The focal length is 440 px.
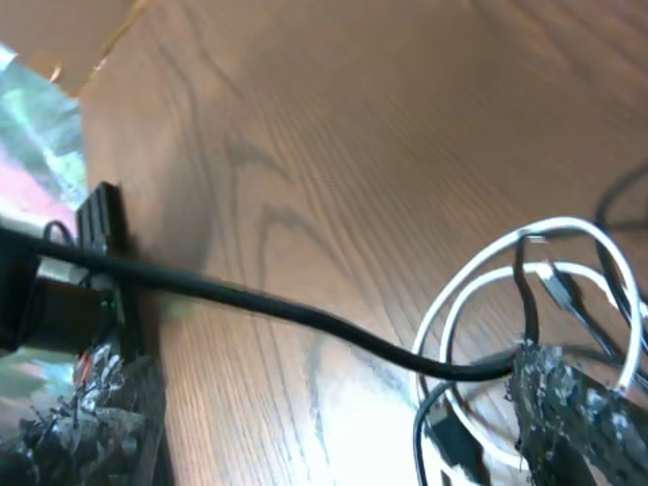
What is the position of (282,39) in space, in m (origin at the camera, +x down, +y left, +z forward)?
(-0.215, 0.043, 0.461)

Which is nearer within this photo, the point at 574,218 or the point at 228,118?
the point at 574,218

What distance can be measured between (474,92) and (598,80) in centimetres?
7.3

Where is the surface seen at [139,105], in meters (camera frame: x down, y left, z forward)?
(-0.198, 0.266, 0.629)

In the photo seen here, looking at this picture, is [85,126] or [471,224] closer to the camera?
[471,224]

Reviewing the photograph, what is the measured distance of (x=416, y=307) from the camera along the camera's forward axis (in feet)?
0.86

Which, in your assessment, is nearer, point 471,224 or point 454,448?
point 454,448

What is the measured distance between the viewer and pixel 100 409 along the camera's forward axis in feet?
0.23

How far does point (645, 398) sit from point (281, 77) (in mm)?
387

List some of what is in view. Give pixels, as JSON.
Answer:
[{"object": "white cable", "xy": [567, 223]}]

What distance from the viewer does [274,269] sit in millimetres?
345

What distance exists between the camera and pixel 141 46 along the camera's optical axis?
71.8 centimetres

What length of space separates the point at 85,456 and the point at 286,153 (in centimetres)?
34.3

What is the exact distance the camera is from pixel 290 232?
348 millimetres

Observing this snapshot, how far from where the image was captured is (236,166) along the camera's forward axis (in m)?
0.43

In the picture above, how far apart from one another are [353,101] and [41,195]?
0.85 metres

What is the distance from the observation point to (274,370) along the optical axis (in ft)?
1.01

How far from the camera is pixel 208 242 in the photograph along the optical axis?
40.9cm
